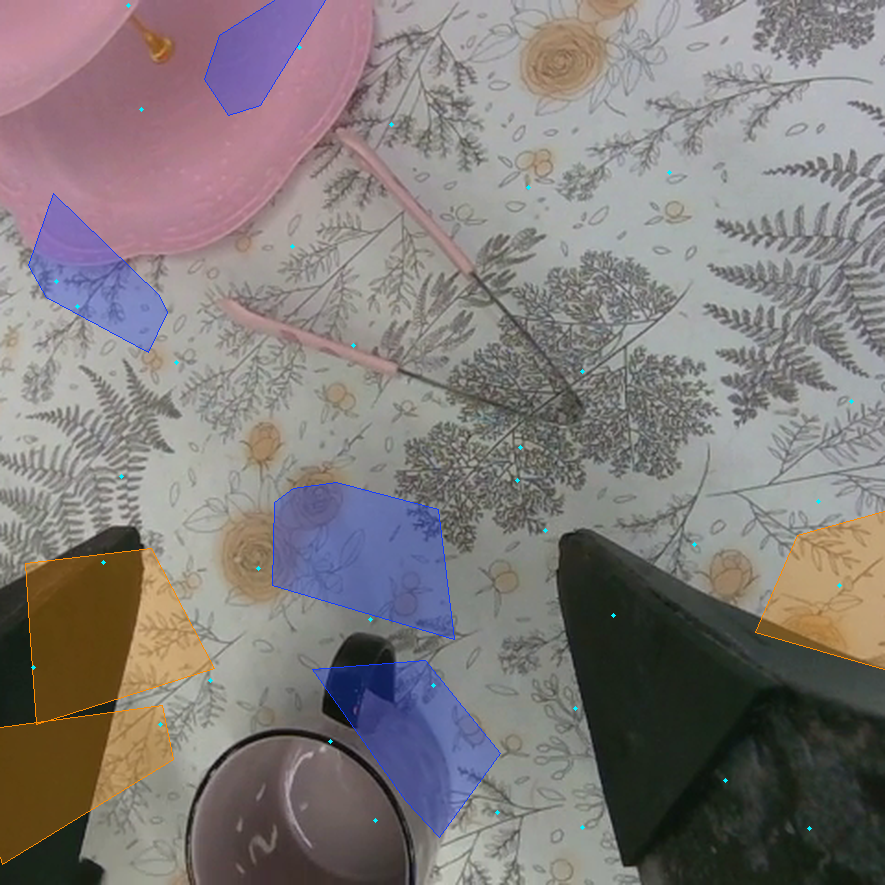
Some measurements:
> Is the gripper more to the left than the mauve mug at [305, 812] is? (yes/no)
no
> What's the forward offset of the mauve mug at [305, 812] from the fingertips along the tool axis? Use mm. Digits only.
19
